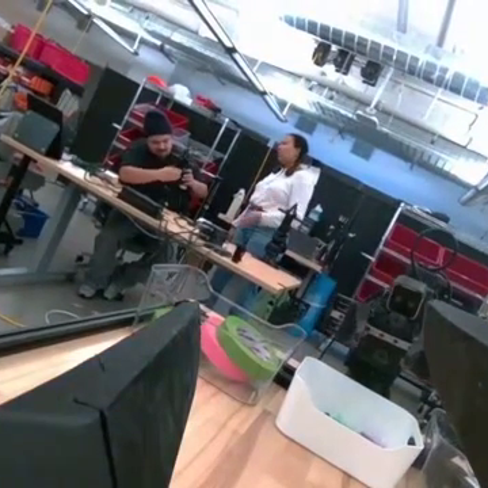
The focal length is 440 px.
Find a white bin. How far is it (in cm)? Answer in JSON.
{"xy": [328, 397], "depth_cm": 71.2}
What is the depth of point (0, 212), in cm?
283.1
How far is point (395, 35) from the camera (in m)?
3.826
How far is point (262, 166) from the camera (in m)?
4.669
